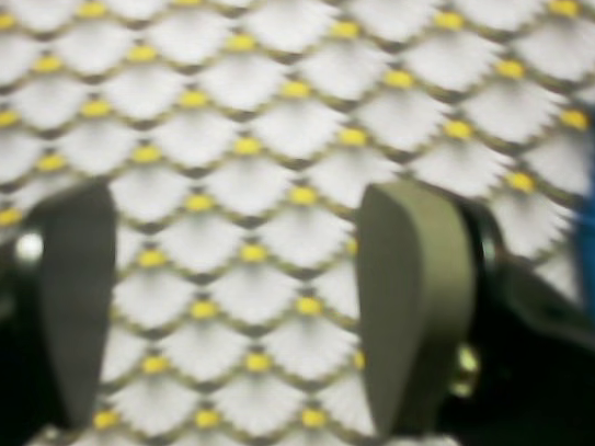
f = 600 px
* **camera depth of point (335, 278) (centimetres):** 21.8
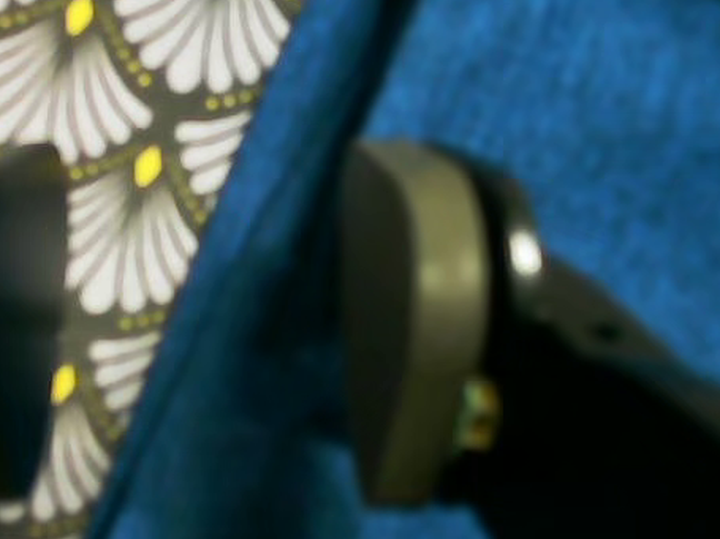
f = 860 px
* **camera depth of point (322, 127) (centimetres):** 14.3
